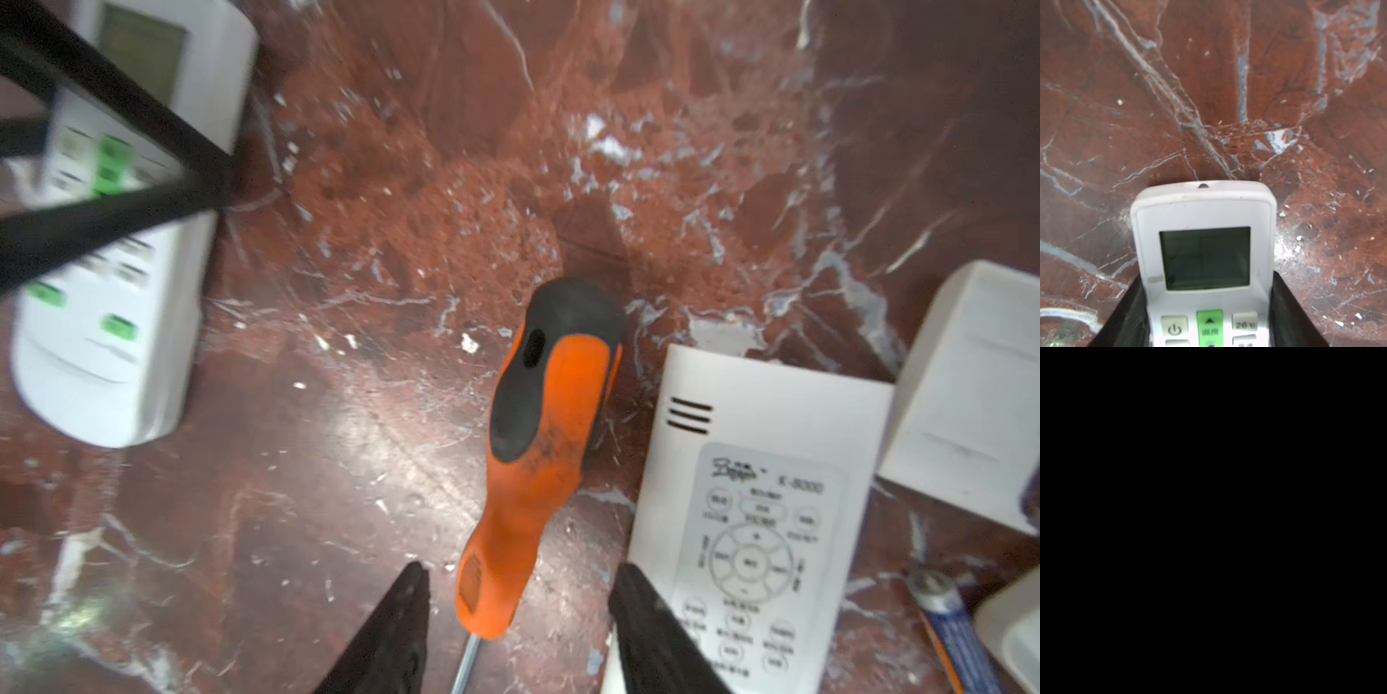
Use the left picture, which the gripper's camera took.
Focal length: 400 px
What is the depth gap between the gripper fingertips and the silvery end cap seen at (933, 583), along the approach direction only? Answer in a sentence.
Counting only the direction the gripper points, the silvery end cap seen at (933, 583) is ahead of the jaw tips by 8 mm.
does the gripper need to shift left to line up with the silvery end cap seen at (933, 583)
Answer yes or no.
no
